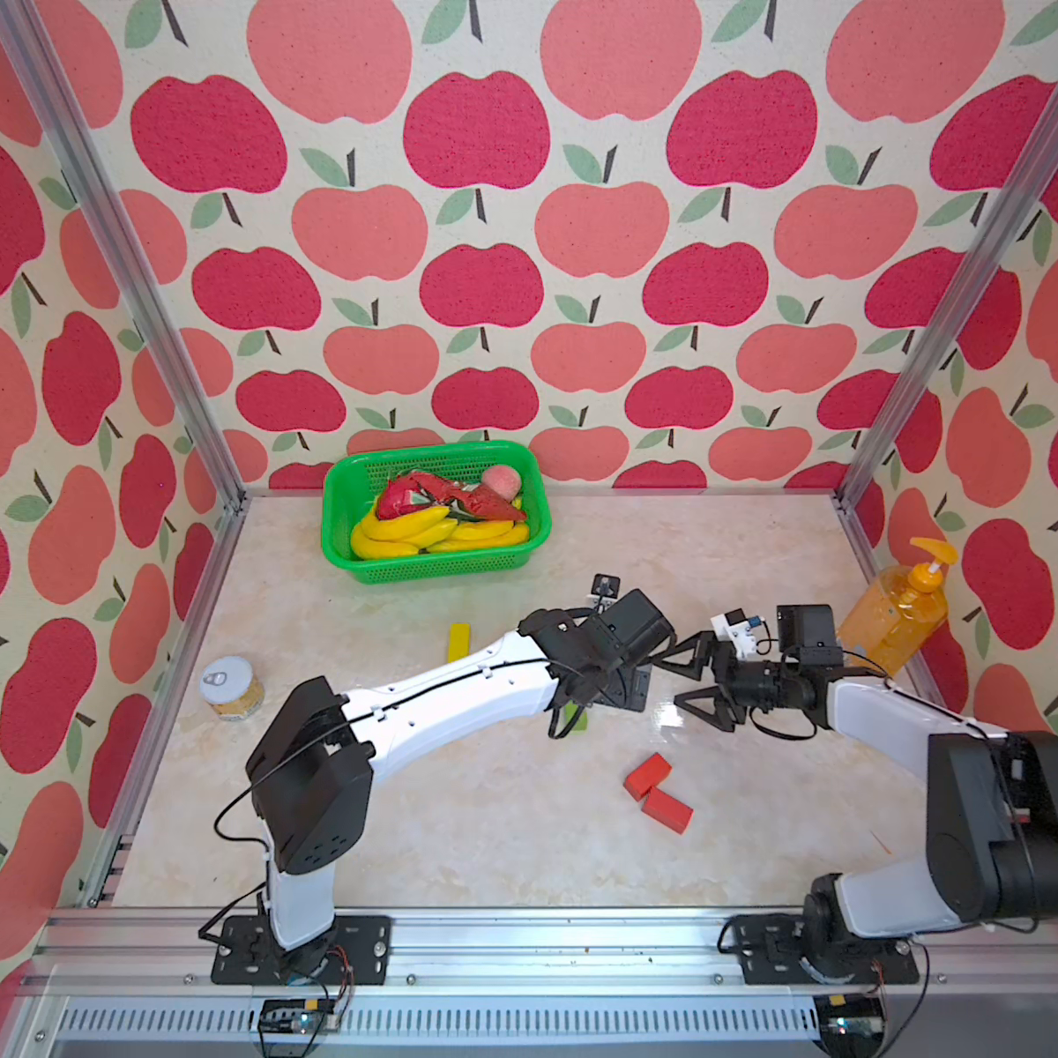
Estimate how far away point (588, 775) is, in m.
0.892
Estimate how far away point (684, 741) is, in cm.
93.2
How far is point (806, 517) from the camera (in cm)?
120.4
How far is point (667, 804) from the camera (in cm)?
85.0
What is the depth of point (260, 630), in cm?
105.8
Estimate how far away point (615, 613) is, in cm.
63.4
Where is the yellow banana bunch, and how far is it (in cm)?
(416, 532), 106.4 cm
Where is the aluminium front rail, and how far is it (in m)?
(1008, 995), 0.781 m
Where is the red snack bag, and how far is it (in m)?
(420, 492), 1.100 m
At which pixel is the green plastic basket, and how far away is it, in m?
(355, 477), 1.153 m
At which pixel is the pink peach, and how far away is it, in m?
(505, 479), 1.156 m
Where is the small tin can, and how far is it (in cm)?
(229, 684), 91.8 cm
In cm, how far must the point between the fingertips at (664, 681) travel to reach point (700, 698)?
6.2
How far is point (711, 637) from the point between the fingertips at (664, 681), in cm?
10.5
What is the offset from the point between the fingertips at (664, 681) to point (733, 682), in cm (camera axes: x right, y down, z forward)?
6.8, -1.3, -8.0
